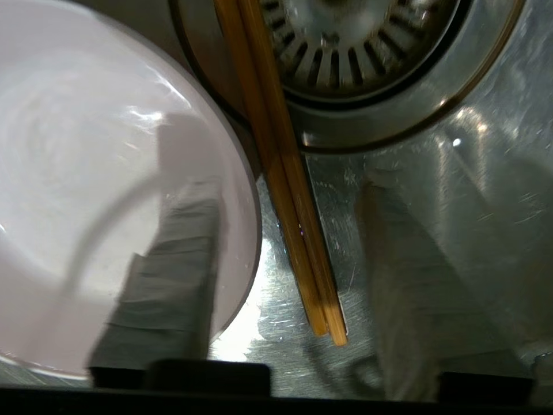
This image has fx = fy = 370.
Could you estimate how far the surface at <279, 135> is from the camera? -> 13.7cm.
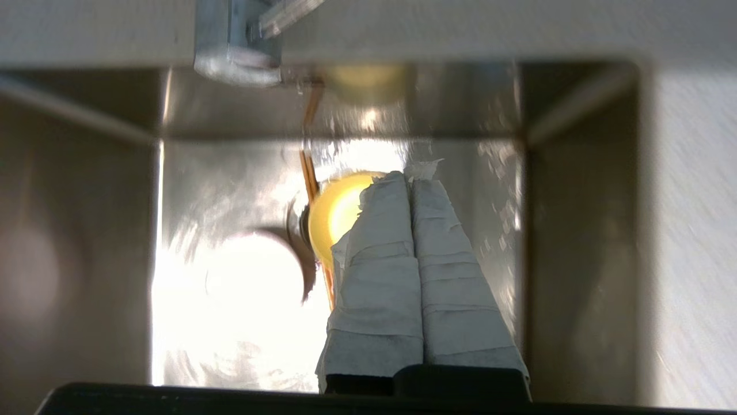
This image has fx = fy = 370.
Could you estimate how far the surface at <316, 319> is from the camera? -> 47.9cm.
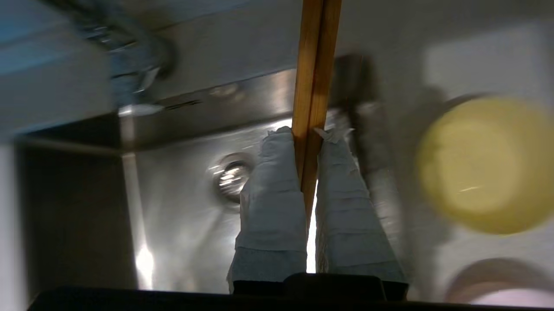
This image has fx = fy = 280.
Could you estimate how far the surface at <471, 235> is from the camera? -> 29.3cm.
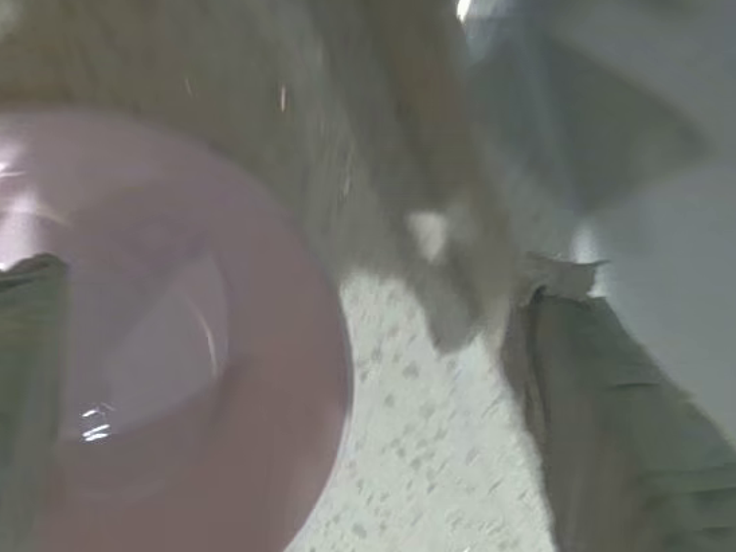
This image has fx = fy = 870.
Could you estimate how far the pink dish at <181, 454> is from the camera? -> 22.9cm.
